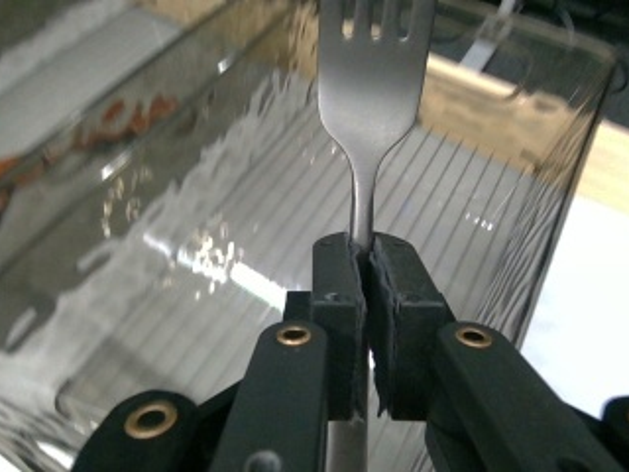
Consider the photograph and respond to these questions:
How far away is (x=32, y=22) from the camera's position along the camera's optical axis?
0.294 m

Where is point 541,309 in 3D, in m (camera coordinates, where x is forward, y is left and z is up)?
(0.215, -0.115, -0.037)

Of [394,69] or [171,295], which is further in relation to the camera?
[171,295]

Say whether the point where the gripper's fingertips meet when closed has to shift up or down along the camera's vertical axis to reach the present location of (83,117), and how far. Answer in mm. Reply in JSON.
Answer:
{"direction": "up", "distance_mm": 55}

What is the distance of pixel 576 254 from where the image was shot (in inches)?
9.08

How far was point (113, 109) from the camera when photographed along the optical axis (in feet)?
0.606

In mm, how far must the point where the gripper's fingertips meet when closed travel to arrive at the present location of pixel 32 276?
116

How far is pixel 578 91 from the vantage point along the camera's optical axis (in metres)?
0.219

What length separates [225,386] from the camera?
0.632 ft

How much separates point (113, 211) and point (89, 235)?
13mm

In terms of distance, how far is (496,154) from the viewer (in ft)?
0.863

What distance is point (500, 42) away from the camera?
0.220 m

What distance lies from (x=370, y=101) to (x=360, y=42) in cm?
1.3

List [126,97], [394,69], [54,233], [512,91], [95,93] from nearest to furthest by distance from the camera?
[394,69]
[54,233]
[126,97]
[512,91]
[95,93]

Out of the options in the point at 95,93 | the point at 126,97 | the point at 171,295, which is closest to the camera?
the point at 126,97

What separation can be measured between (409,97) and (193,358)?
159mm

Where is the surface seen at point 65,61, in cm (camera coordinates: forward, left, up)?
(30.3, 17.8, 12.4)

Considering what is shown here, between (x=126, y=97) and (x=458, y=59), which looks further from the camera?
(x=458, y=59)

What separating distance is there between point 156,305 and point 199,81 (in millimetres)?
119

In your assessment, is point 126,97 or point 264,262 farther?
point 264,262

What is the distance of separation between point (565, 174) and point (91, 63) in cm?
30.6

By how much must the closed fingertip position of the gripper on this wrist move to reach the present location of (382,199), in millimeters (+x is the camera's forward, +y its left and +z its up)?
(133, -30, 27)

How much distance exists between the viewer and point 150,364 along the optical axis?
198 mm

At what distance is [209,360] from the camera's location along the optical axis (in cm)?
19.9

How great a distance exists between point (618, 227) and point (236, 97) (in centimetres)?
22.2

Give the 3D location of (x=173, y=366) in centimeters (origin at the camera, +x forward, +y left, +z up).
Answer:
(19.7, 6.5, -6.1)

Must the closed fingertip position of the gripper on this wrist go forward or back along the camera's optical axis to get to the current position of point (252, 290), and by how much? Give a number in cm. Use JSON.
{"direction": "forward", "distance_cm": 10.3}
